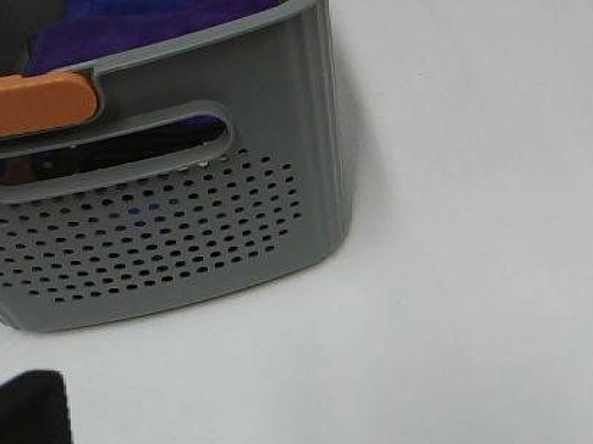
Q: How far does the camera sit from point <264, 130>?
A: 14 inches
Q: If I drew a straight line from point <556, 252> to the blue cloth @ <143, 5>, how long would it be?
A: 14 inches
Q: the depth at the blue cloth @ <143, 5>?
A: 23 inches
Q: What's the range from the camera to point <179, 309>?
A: 18 inches
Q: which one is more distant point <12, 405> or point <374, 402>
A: Point <374, 402>
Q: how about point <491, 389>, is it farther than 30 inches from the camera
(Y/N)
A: N
